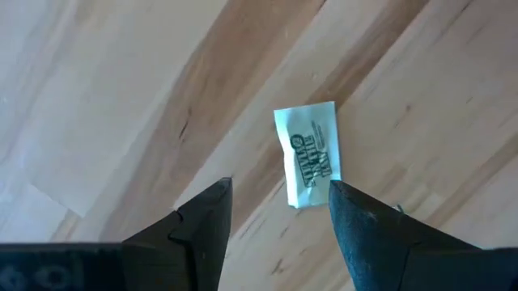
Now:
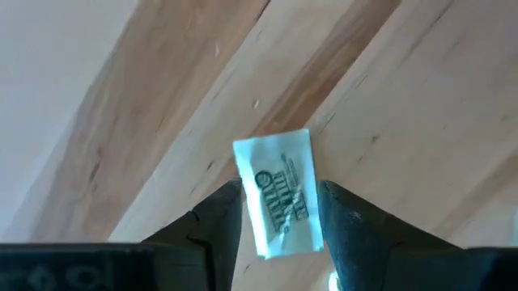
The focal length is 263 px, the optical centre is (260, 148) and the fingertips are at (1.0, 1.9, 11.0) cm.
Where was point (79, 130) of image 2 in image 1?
[175, 95]
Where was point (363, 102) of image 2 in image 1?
[399, 77]
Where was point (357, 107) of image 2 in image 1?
[394, 82]
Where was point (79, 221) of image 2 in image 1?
[167, 170]
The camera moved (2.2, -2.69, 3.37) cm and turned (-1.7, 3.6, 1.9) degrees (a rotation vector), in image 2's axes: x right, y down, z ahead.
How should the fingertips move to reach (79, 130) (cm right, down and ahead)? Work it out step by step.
Same point in image 1: (175, 95)
Lens distortion: small
Corrected for the turn = (175, 95) rotated by (1.7, -3.6, -1.9) degrees = (154, 89)
Shift in x = 154 − 79 = 75 px
Pixels from centre = 154 − 260 = -106 px
Depth = (focal length × move right − pixels from centre × move ahead) ÷ shift = (263 × 2.2 − (-106) × 3.37) ÷ 75 = (578.6 − (-357.22)) ÷ 75 = 935.82 ÷ 75 = 12.5 cm
Right of the camera = (x − centre x) × depth ÷ focal length = (79 − 260) × 12.5 ÷ 263 = -8.6 cm
Down from the camera = (y − centre y) × depth ÷ focal length = (130 − 148) × 12.5 ÷ 263 = -0.9 cm
From the fingertips = (right, down, depth) − fingertips = (-8.6, -0.9, 12.5) − (1.0, 1.9, 11.0) = (-9.6, -2.8, 1.5) cm
Would closing now pinch that exact spot? no
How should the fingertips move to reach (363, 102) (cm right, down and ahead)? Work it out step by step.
Same point in image 1: (399, 77)
Lens distortion: small
Corrected for the turn = (399, 77) rotated by (1.7, -3.6, -1.9) degrees = (377, 67)
Shift in y = 67 − 102 = -35 px
Pixels from centre = 67 − 148 = -81 px
Depth = (focal length × move down − pixels from centre × move ahead) ÷ shift = (263 × (-2.69) − (-81) × 3.37) ÷ (-35) = (-707.47 − (-272.97)) ÷ (-35) = -434.5 ÷ (-35) = 12.4 cm
Right of the camera = (x − centre x) × depth ÷ focal length = (363 − 260) × 12.4 ÷ 263 = 4.9 cm
Down from the camera = (y − centre y) × depth ÷ focal length = (102 − 148) × 12.4 ÷ 263 = -2.2 cm
From the fingertips = (right, down, depth) − fingertips = (4.9, -2.2, 12.4) − (1.0, 1.9, 11.0) = (3.9, -4.1, 1.4) cm
Would closing now pinch that exact spot? no
